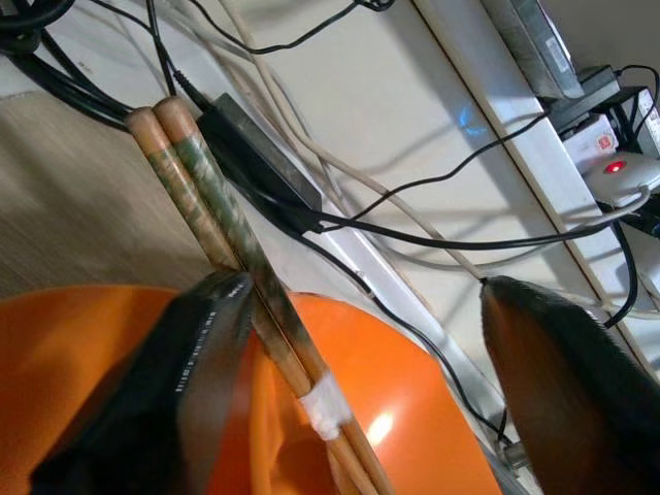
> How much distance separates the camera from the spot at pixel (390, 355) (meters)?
Around 0.239 m
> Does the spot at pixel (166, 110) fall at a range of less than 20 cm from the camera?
Yes
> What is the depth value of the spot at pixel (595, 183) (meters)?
Around 0.426 m
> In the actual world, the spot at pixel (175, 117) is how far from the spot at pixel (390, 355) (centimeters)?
Around 18.0 cm
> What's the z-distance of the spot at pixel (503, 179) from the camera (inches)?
Around 16.1 in
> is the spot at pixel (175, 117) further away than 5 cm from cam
Yes
